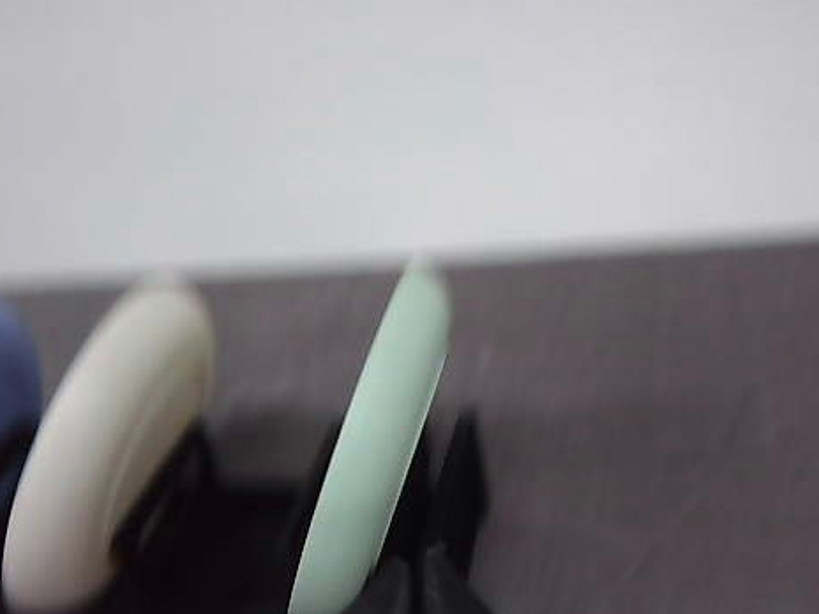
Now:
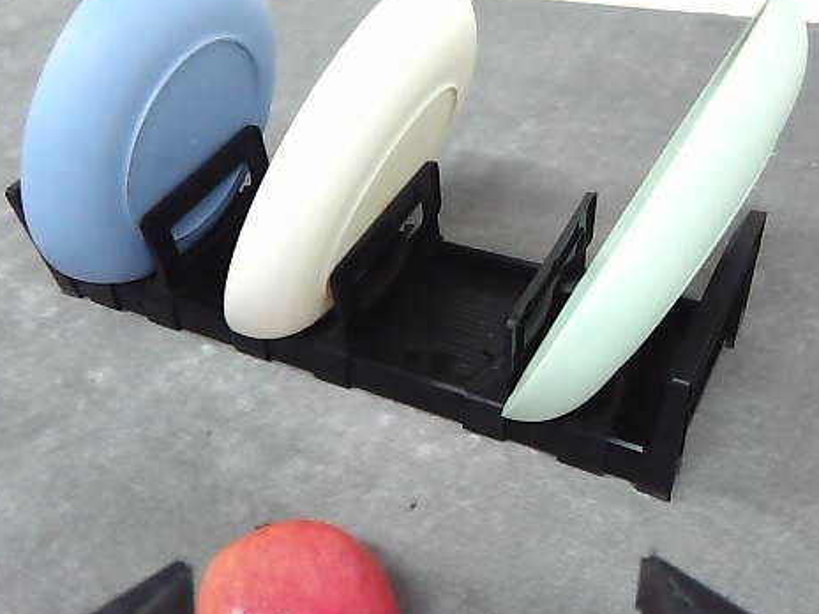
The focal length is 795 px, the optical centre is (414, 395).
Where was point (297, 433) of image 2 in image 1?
out of view
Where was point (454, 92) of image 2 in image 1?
[199, 365]
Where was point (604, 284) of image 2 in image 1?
[333, 494]
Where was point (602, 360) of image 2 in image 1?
[349, 555]
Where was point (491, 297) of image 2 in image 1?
[277, 524]
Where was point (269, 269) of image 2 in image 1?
[46, 545]
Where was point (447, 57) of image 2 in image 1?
[183, 337]
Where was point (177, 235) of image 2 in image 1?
out of view
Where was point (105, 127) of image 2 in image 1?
out of view
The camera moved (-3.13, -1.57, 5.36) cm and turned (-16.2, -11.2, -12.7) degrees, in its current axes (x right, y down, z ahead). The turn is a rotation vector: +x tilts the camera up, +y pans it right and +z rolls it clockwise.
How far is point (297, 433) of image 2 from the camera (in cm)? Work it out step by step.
Match in image 1: out of view, so can't triangulate
Depth ~ 42.0 cm
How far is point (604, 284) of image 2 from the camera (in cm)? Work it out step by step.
Match in image 1: (333, 494)
Lens distortion: small
With the camera's turn undone = (333, 494) rotated by (16.2, 11.2, 12.7) degrees = (494, 266)
Shift in x = 494 - 604 = -110 px
Pixels from centre = 494 - 414 = 80 px
Depth = (focal length * move right - pixels from centre * move ahead) / shift = (795 * (-3.13) - 80 * 5.36) / (-110) = (-2488.35 - 428.8) / (-110) = -2917.15 / (-110) = 26.5 cm
